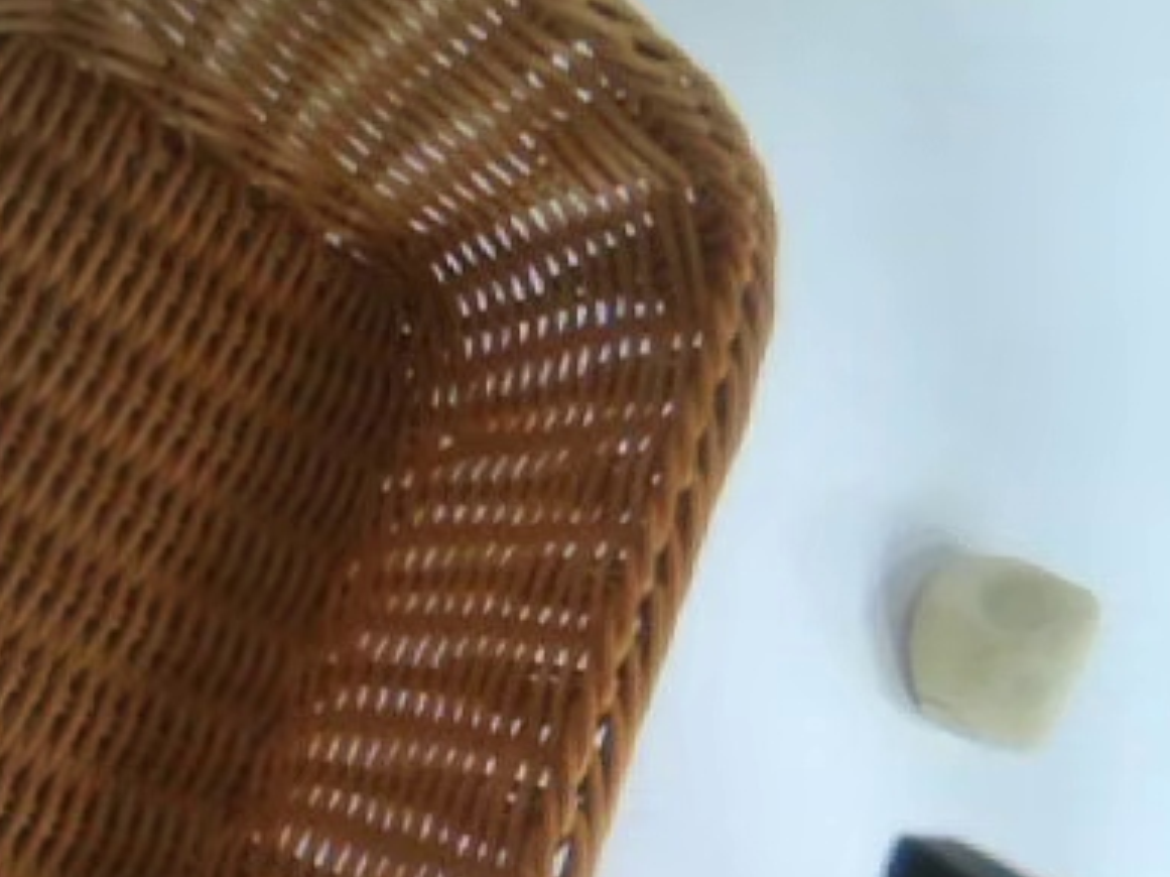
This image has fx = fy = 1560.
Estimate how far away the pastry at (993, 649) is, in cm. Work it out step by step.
Real size ≈ 5.8 cm
Opposite edges: (953, 730), (1034, 567)
Size in the image = √((1034 - 953)² + (730 - 567)²) = 182 px
Distance = focal length · real size / size in the image = 1560 · 5.8 / 182 = 49.7 cm
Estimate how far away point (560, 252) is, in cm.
33.1
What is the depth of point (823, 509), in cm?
47.2
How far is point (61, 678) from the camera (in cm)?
30.8
